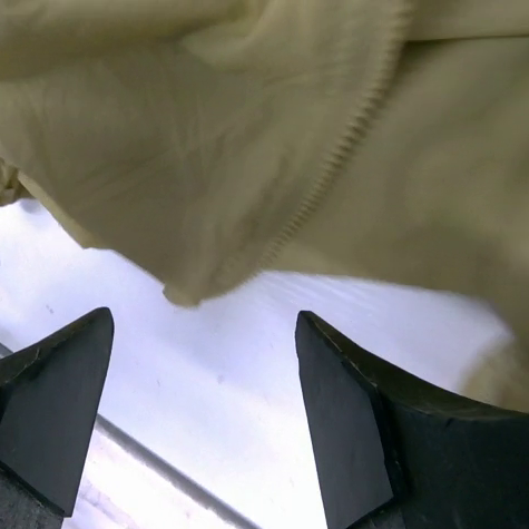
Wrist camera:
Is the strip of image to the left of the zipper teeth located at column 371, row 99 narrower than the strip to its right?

no

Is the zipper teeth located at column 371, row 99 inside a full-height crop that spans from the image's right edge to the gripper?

yes

